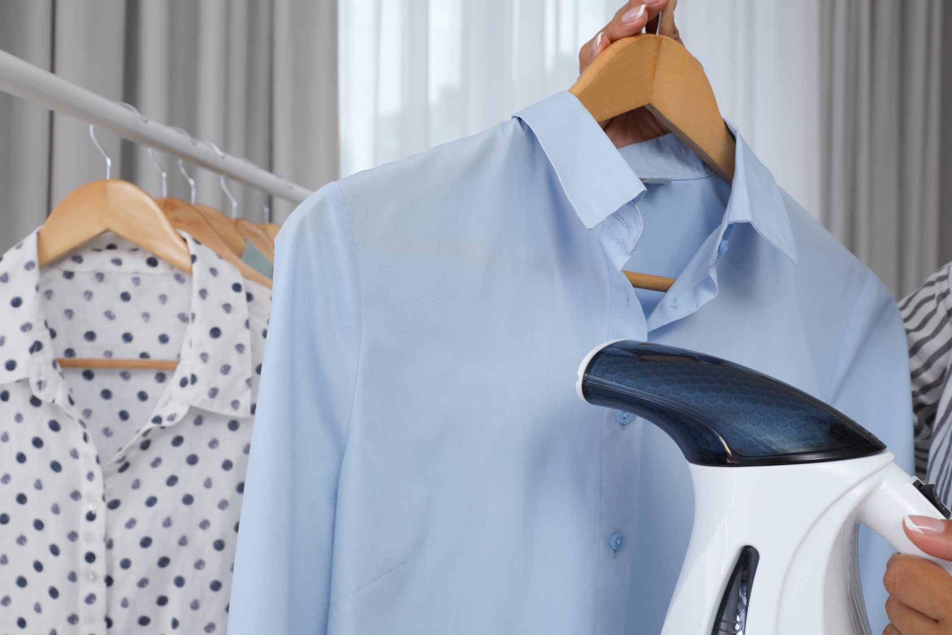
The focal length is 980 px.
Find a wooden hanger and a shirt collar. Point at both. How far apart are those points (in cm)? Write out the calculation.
Wooden hanger: at (665, 100), depth ≈ 65.0 cm
Shirt collar: at (622, 185), depth ≈ 59.6 cm
Difference in the image plane ≈ 7.3 cm
Depth difference = 65.0 − 59.6 = 5.4 cm
Distance = √(difference in the image plane² + depth difference²) = √(7.3² + 5.4²) = 9.1 cm
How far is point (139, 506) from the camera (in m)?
0.759
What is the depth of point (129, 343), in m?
0.819
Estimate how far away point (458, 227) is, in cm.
58.9
